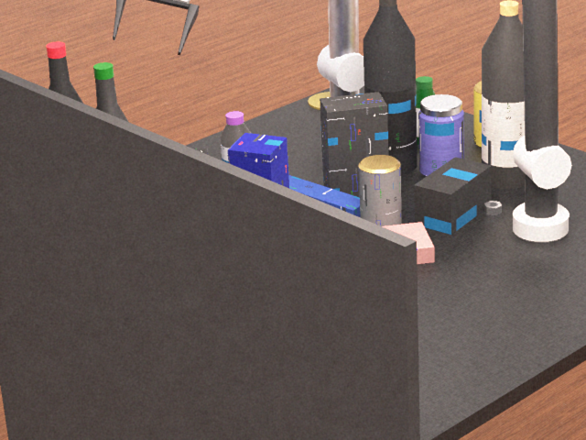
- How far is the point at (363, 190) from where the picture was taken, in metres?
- approximately 2.56 meters
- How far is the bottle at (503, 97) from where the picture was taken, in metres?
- approximately 2.66 meters
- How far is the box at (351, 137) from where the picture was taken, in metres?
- approximately 2.67 meters
